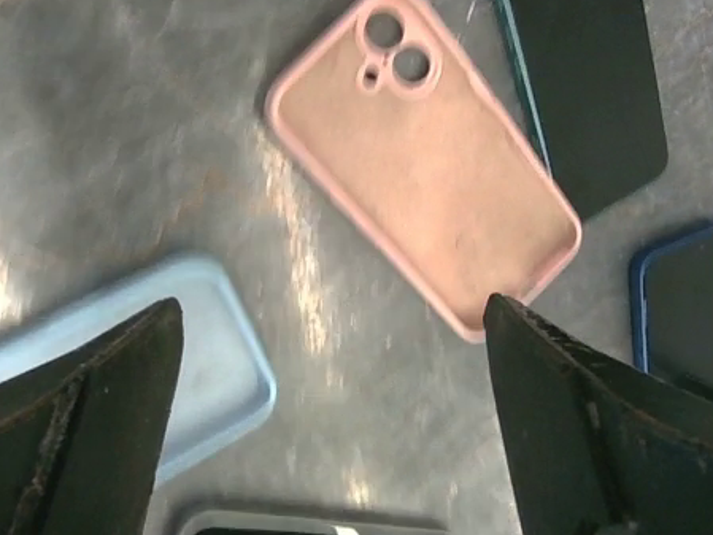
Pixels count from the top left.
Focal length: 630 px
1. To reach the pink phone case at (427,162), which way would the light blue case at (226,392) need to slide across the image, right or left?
right
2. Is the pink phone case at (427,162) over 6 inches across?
no
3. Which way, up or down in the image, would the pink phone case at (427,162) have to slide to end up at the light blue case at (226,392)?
down
